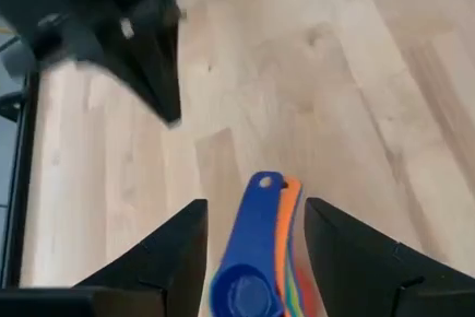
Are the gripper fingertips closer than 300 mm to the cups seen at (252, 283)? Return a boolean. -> True
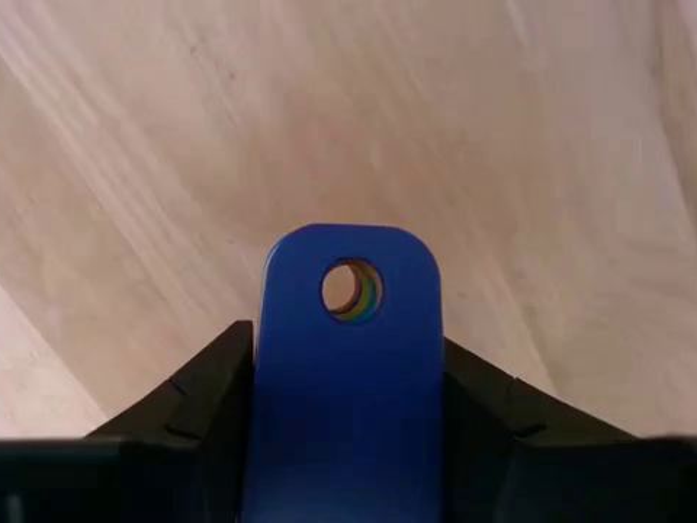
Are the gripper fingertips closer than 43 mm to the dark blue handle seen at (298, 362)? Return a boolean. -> True
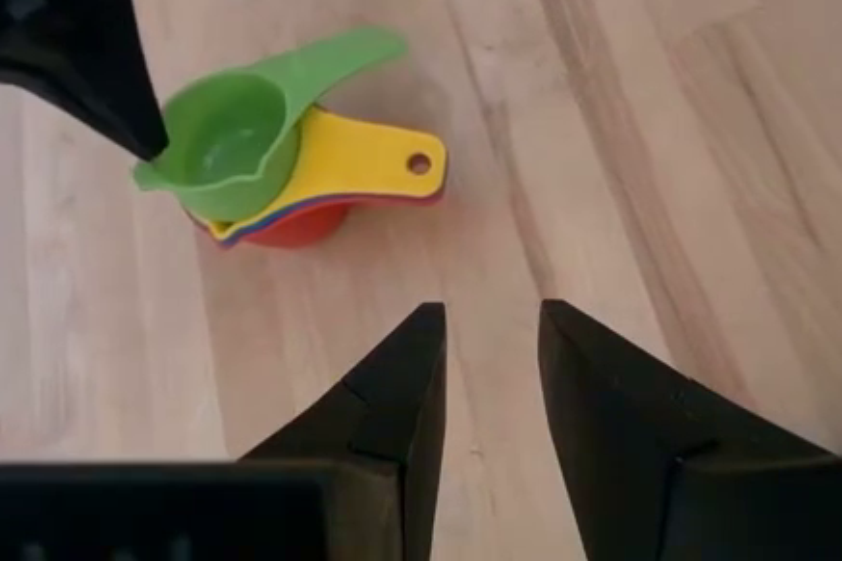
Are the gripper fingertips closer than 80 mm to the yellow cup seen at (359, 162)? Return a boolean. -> False
